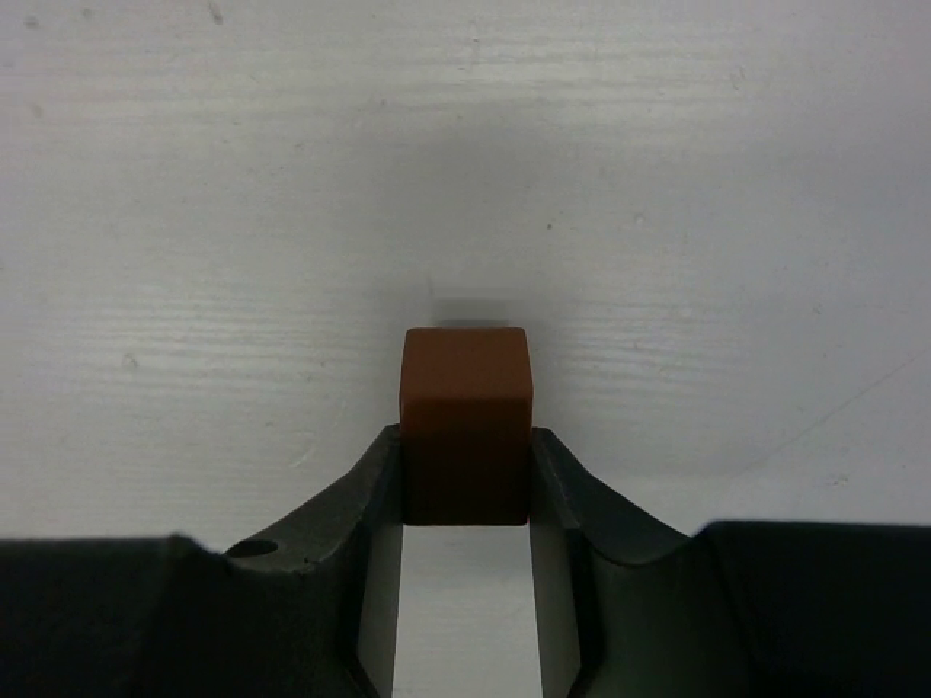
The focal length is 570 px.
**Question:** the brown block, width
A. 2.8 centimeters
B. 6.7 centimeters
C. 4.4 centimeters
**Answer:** A

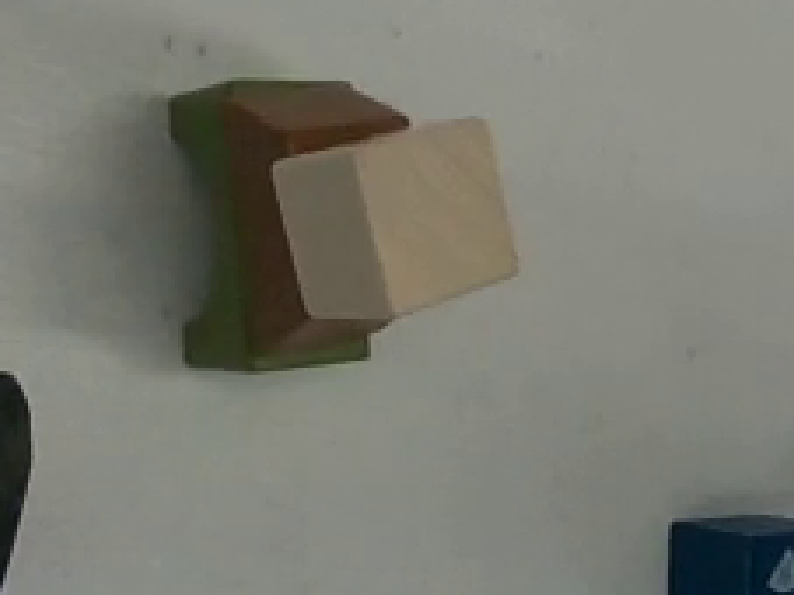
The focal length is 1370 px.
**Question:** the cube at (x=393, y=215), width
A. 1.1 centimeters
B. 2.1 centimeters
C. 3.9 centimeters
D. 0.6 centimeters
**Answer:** C

